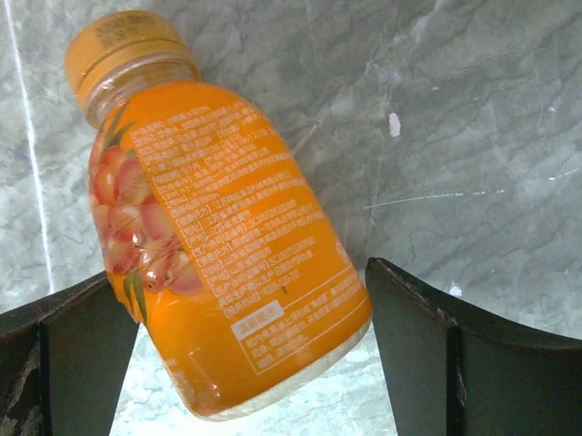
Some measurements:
how far is the orange juice bottle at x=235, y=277 off the gripper centerline, left or right in centimetres? Use signs: + is left. Answer: 0.3
Estimate the distance between the camera and the orange juice bottle. (in centimetres) Answer: 9.4
